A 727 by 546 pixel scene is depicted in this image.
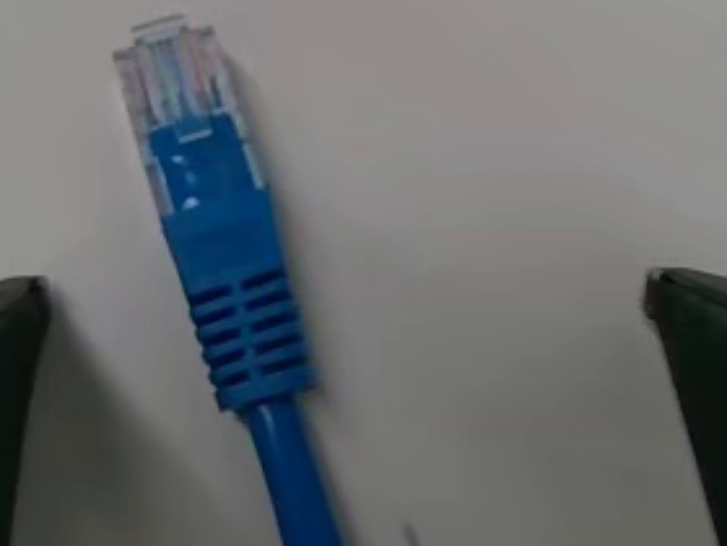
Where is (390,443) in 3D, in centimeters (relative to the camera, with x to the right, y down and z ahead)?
(0.2, 1.7, 10.7)

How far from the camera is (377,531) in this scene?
10.6 cm

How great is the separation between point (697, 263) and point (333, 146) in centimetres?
4.2

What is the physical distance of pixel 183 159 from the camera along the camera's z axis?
4.17 inches

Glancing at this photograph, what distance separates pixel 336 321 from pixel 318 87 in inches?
1.08

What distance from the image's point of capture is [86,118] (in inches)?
4.38

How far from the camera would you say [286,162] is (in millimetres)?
114

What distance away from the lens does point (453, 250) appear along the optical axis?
0.11 meters

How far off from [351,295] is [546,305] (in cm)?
2.1

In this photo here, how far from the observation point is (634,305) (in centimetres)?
11.4

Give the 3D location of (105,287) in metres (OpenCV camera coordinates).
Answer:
(-0.027, 0.002, 0.106)

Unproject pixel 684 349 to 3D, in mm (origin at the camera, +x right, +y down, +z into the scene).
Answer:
(28, 7, 96)

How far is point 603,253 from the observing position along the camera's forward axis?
115 millimetres

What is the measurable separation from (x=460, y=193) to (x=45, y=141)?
0.152 ft

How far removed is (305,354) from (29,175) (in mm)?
36

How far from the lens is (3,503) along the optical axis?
0.271ft

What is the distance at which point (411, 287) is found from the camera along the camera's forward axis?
0.365ft
